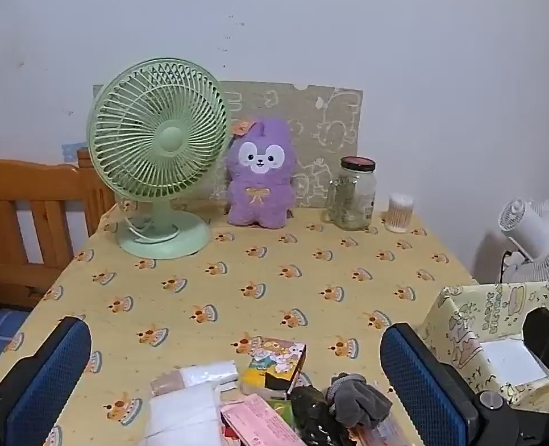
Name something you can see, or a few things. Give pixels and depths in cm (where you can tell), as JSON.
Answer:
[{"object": "glass jar", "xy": [355, 193]}, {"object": "cartoon tissue pack", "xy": [275, 363], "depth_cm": 34.4}, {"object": "cotton swab tub", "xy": [400, 213], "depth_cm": 71.0}, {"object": "yellow tablecloth", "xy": [258, 290], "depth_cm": 50.5}, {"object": "black crinkled bag", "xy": [321, 432], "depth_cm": 25.7}, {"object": "grey sock", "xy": [355, 397], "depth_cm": 26.8}]

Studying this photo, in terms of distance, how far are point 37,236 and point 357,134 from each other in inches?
33.14

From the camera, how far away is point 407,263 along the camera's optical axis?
59.7 cm

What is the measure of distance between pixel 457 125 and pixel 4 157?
1148 mm

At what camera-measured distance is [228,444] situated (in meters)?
0.25

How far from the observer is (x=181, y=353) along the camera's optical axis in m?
0.37

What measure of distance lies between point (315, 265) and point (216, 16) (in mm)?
534

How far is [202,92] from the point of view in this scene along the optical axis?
0.47 metres

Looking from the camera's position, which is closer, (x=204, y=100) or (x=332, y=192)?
(x=204, y=100)

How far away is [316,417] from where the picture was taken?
0.26 metres

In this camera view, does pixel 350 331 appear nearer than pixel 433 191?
Yes

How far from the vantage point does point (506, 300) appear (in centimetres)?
35.9

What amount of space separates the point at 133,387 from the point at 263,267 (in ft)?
0.96

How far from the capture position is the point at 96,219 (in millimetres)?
744

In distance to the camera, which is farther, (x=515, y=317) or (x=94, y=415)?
(x=515, y=317)

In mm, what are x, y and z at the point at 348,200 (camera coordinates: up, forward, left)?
(45, 699, -150)

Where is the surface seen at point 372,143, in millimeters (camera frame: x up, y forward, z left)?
(180, 768, -228)

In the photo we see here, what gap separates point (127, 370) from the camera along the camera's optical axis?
33.6 cm
